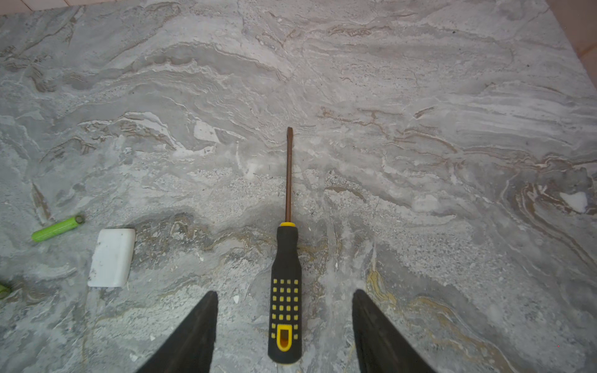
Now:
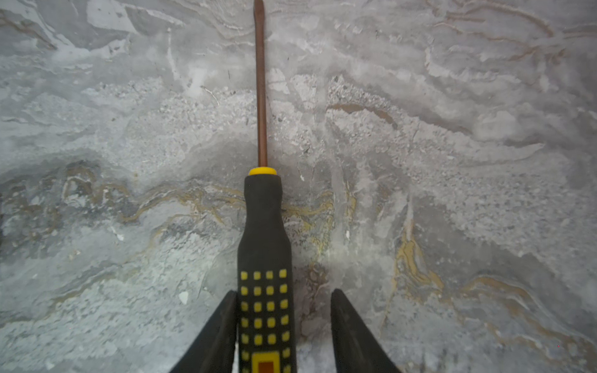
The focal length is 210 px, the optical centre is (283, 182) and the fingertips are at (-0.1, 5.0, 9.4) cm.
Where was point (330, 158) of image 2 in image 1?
[326, 218]
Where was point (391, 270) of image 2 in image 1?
[363, 289]
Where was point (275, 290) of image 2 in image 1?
[291, 290]
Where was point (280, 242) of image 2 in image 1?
[296, 266]
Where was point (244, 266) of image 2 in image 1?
[275, 276]
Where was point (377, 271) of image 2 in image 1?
[354, 289]
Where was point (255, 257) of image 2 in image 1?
[282, 272]
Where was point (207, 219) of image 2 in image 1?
[253, 251]
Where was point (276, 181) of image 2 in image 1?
[295, 230]
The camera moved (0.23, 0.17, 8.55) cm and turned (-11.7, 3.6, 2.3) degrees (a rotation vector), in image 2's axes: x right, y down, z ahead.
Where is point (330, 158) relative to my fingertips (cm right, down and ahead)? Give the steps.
Same point in image 1: (326, 218)
Lens distortion: small
Corrected for the turn = (326, 218) rotated by (11.7, -3.6, -2.3) degrees = (312, 173)
Shift in x = 312 − 330 = -18 px
Pixels from centre = 312 − 283 = 29 px
Depth = (focal length × move right − pixels from centre × move ahead) / shift = (210 × 0.23 − 29 × 8.55) / (-18) = (48.3 − 247.95) / (-18) = -199.65 / (-18) = 11.1 cm
Right of the camera = (x − centre x) × depth / focal length = (330 − 283) × 11.1 / 210 = 2.5 cm
Down from the camera = (y − centre y) × depth / focal length = (158 − 182) × 11.1 / 210 = -1.3 cm
From the fingertips = (right, down, depth) − fingertips = (2.5, -1.3, 11.1) − (-0.1, 5.0, 9.4) = (2.6, -6.3, 1.7) cm
Between the fingers? no
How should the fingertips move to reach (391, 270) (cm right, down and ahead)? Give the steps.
Same point in image 1: (363, 289)
Lens distortion: small
Corrected for the turn = (363, 289) rotated by (11.7, -3.6, -2.3) degrees = (346, 235)
Shift in x = 346 − 391 = -45 px
Pixels from centre = 346 − 283 = 63 px
Depth = (focal length × move right − pixels from centre × move ahead) / shift = (210 × 0.23 − 63 × 8.55) / (-45) = (48.3 − 538.65) / (-45) = -490.35 / (-45) = 10.9 cm
Right of the camera ≈ 5.6 cm
Down from the camera ≈ 4.3 cm
From the fingertips = (right, down, depth) − fingertips = (5.6, 4.3, 10.9) − (-0.1, 5.0, 9.4) = (5.7, -0.7, 1.5) cm
Between the fingers? no
